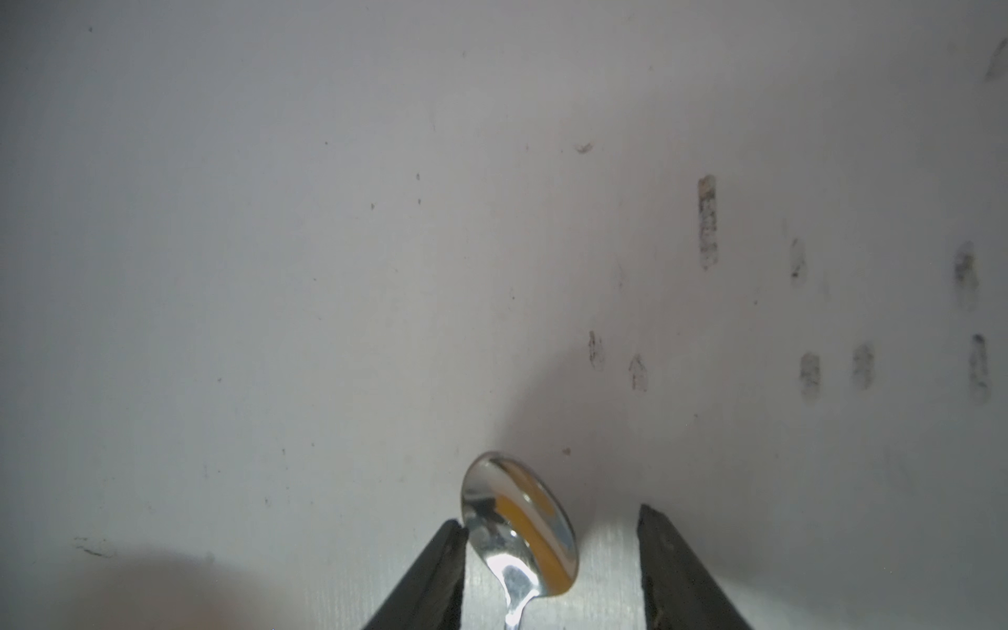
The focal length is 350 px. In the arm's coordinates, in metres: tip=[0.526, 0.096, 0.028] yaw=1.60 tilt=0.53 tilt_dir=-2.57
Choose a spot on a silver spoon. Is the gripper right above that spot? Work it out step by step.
Silver spoon: pixel (518, 512)
Spot straight below the gripper: (541, 525)
Offset right in the picture ≈ -0.006 m
Offset up in the picture ≈ 0.002 m
Picture right, in the arm's axes = (cos(yaw), sin(yaw)) = (cos(1.60), sin(1.60)) = (-0.029, 1.000)
Picture up, in the arm's axes = (-sin(yaw), cos(yaw)) = (-1.000, -0.029)
Move = offset right × picture right + offset up × picture up = -0.006 × (-0.029, 1.000) + 0.002 × (-1.000, -0.029) = (-0.002, -0.006) m
Goal = tip + move = (0.526, 0.096) + (-0.002, -0.006) = (0.524, 0.090) m
Length of the move = √((-0.002)² + (-0.006)²) = 0.006 m
Lined up (within 0.02 m)? 0.006 < 0.02, so yes
